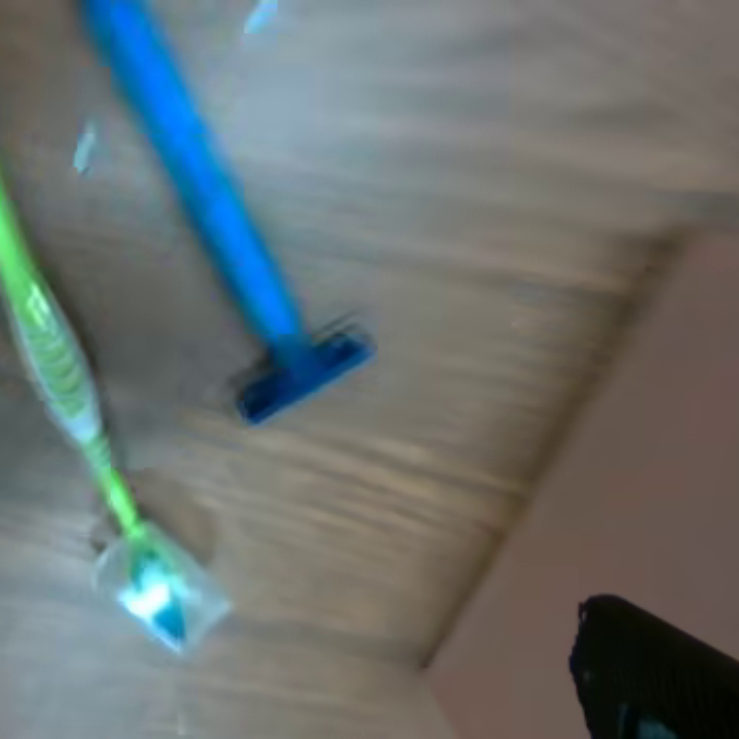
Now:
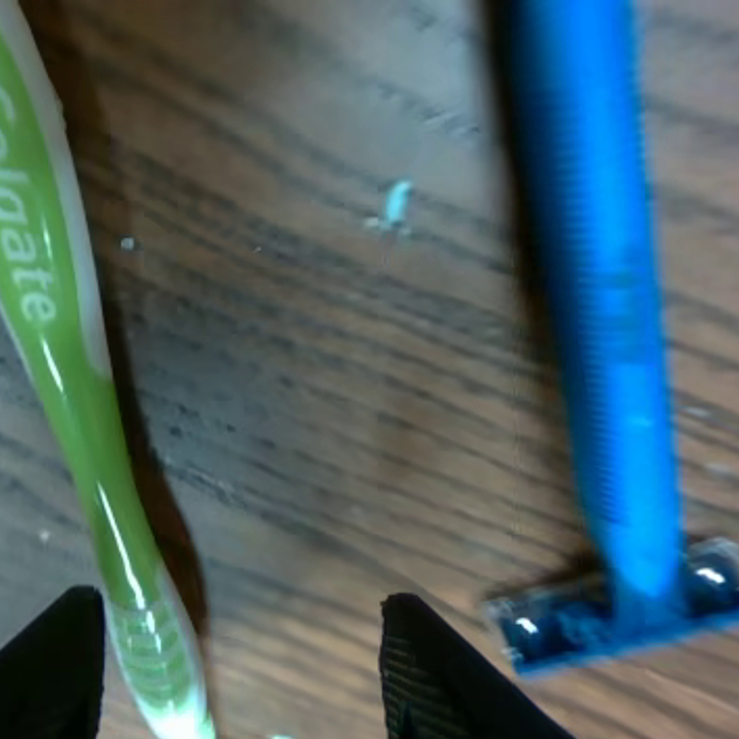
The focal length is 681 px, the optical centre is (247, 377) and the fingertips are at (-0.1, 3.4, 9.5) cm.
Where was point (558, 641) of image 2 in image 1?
[263, 403]
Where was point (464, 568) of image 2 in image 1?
[207, 372]
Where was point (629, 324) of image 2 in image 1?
[204, 179]
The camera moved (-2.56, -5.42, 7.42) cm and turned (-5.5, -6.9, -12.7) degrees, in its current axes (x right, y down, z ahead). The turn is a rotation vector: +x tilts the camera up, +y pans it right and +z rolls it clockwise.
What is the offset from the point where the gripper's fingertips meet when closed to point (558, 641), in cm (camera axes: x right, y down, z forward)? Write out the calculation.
In image 1: (263, 403)
Lens distortion: small
Corrected for the turn = (263, 403) rotated by (5.5, 6.9, 12.7) degrees = (346, 350)
Disparity in y = 350 − 641 = -291 px
Pixels from centre = 350 − 377 = -27 px
Depth = (focal length × move down − pixels from centre × move ahead) ÷ disparity = (681 × (-5.42) − (-27) × 7.42) ÷ (-291) = (-3691.02 − (-200.34)) ÷ (-291) = -3490.68 ÷ (-291) = 12.0 cm
Right of the camera = (x − centre x) × depth ÷ focal length = (558 − 247) × 12.0 ÷ 681 = 5.5 cm
Down from the camera = (y − centre y) × depth ÷ focal length = (641 − 377) × 12.0 ÷ 681 = 4.7 cm
From the fingertips = (right, down, depth) − fingertips = (5.5, 4.7, 12.0) − (-0.1, 3.4, 9.5) = (5.6, 1.3, 2.5) cm
Between the fingers? no
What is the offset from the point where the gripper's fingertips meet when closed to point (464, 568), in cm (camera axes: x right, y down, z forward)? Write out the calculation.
In image 1: (207, 372)
Lens distortion: small
Corrected for the turn = (207, 372) rotated by (5.5, 6.9, 12.7) degrees = (298, 307)
Disparity in y = 307 − 568 = -261 px
Pixels from centre = 307 − 377 = -70 px
Depth = (focal length × move down − pixels from centre × move ahead) ÷ disparity = (681 × (-5.42) − (-70) × 7.42) ÷ (-261) = (-3691.02 − (-519.4)) ÷ (-261) = -3171.62 ÷ (-261) = 12.2 cm
Right of the camera = (x − centre x) × depth ÷ focal length = (464 − 247) × 12.2 ÷ 681 = 3.9 cm
Down from the camera = (y − centre y) × depth ÷ focal length = (568 − 377) × 12.2 ÷ 681 = 3.4 cm
From the fingertips = (right, down, depth) − fingertips = (3.9, 3.4, 12.2) − (-0.1, 3.4, 9.5) = (4.0, 0.0, 2.7) cm
Between the fingers? no
